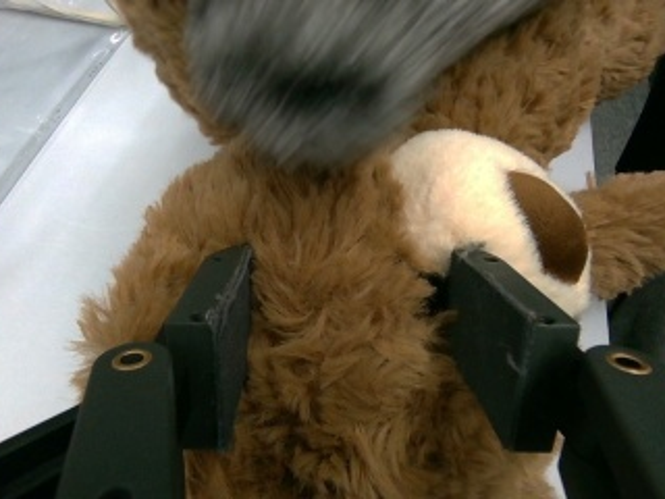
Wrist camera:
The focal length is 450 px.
Is the gap between the camera and pixel column 516, row 296 smaller than 30 mm? -> no
Tell me how far into the scene pixel column 152, row 173 sits, measured from the camera. (Unit: mm) -> approximately 236 mm
Say the depth of pixel column 346, row 188. (Unit: mm) -> approximately 95 mm
Is pixel column 393, row 308 nearer to the camera than pixel column 572, row 458, or the other way round? -> pixel column 572, row 458
How long would a straight line from pixel column 28, row 317 to pixel column 393, row 308 be (mm)? -> approximately 183 mm
How far from the camera would you say pixel column 32, row 456 is (mm)? -> approximately 57 mm
